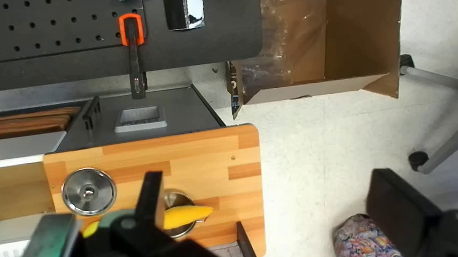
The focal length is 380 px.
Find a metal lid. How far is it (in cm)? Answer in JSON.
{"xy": [88, 188], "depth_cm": 69.5}
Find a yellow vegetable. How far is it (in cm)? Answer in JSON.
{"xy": [182, 215], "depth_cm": 69.1}
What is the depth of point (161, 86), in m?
1.220
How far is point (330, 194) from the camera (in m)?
1.440
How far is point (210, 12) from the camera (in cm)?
52.3
